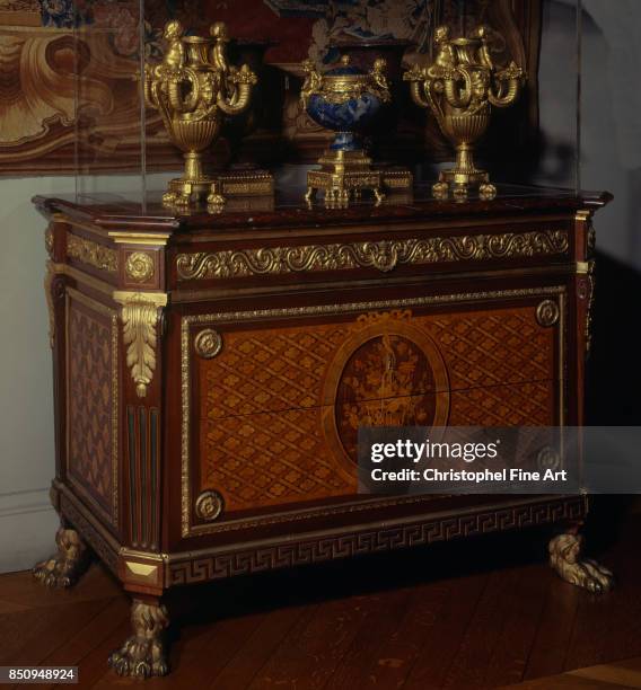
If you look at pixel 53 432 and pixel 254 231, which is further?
pixel 53 432

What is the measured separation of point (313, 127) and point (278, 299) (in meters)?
0.92

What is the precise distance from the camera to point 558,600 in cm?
383

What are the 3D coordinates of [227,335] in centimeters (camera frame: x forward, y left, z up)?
(335, 24, 2)

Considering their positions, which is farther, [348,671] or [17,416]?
[17,416]

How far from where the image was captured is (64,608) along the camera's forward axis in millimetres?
3775

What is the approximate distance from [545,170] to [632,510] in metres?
1.34

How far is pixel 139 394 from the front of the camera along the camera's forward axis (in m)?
3.32

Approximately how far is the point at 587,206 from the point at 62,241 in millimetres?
1502

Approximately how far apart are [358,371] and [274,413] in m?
0.26

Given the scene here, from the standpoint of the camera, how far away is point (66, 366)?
3881 mm

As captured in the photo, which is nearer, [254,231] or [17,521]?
[254,231]

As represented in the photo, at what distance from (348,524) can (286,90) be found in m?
1.36

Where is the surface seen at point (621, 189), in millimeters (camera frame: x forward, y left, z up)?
(4875, -1117, 576)

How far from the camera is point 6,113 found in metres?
3.80

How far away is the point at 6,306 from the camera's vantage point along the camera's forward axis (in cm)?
394

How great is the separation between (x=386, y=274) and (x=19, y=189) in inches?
45.5

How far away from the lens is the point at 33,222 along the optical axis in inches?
154

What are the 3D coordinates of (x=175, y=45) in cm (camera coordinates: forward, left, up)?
(339, 37, 77)

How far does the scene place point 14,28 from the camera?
3777mm

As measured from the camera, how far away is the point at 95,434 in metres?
3.65
